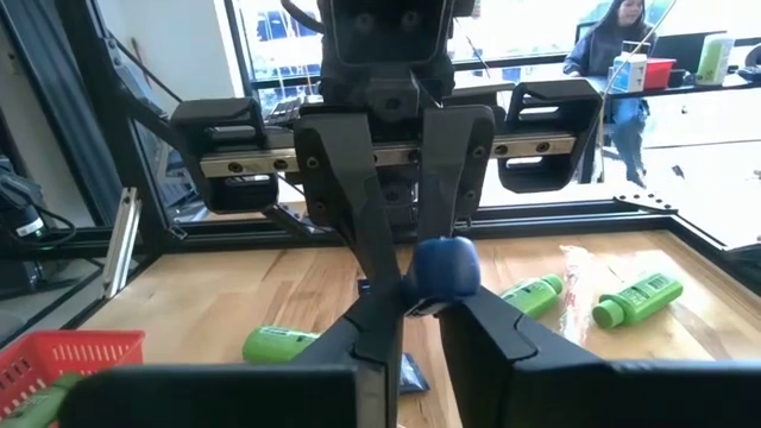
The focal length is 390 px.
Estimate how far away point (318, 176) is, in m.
0.163
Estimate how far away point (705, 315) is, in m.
0.364
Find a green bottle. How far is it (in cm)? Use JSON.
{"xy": [627, 307], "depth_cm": 35.1}
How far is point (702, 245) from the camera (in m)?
0.460
